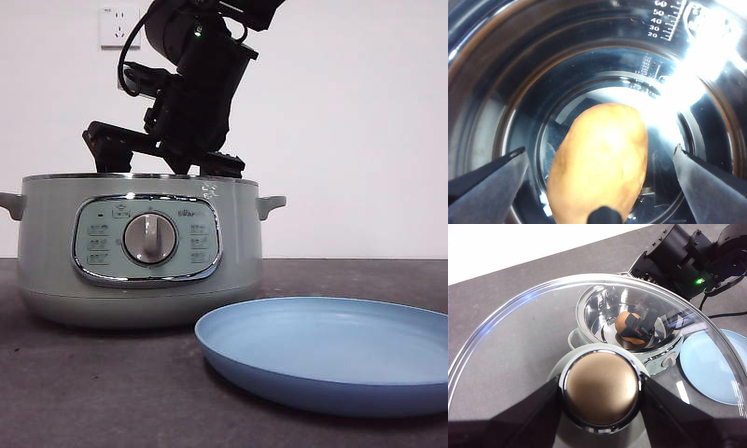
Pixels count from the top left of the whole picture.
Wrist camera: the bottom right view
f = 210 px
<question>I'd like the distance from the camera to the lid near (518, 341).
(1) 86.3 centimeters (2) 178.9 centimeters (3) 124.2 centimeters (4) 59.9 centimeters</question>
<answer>4</answer>
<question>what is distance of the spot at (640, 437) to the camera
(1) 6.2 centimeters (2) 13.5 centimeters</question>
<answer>2</answer>
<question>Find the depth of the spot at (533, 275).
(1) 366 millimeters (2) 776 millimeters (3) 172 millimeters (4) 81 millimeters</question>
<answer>2</answer>
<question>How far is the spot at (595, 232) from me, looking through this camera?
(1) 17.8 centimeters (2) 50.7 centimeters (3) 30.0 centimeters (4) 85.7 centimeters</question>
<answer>4</answer>
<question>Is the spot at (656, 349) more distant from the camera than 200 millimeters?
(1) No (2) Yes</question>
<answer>2</answer>
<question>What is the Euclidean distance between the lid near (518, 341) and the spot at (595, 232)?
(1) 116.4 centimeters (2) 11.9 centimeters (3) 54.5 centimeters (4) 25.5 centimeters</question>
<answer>3</answer>
